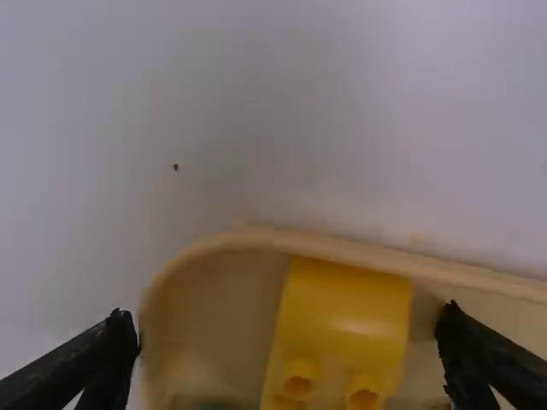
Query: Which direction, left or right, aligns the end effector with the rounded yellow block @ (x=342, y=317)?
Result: right
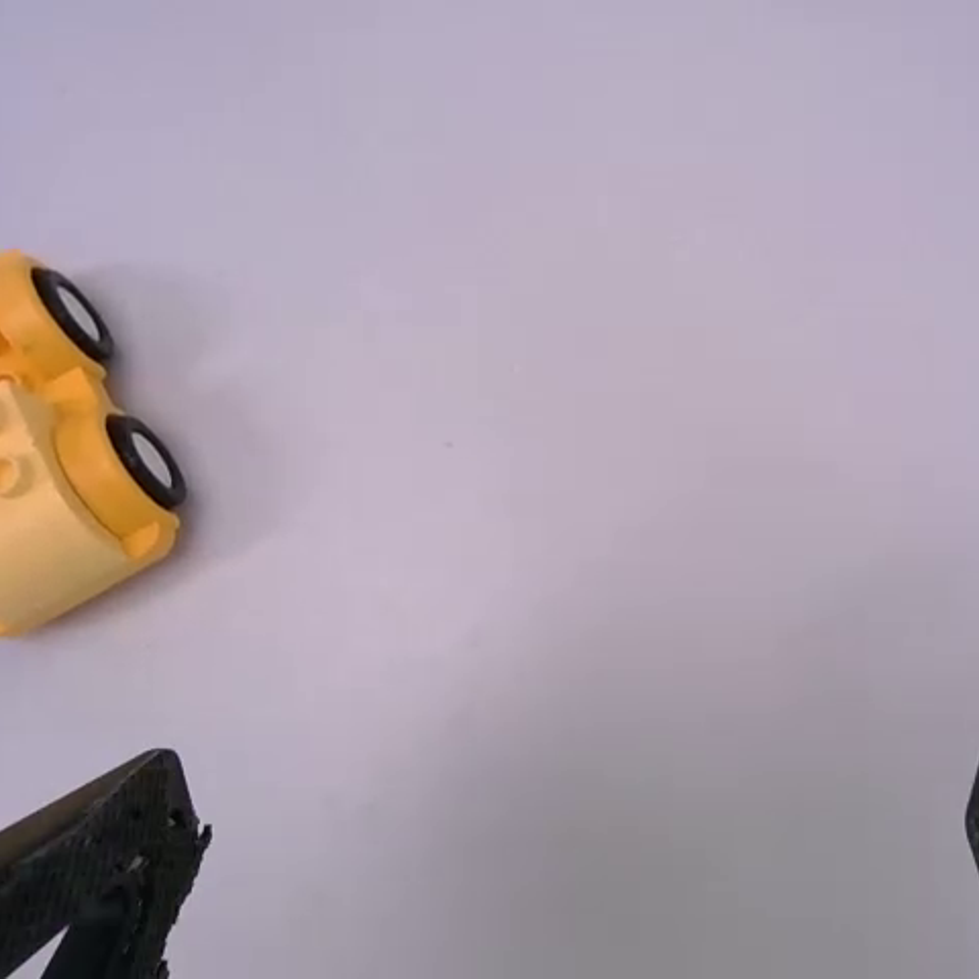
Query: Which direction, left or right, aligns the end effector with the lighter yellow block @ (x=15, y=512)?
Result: left
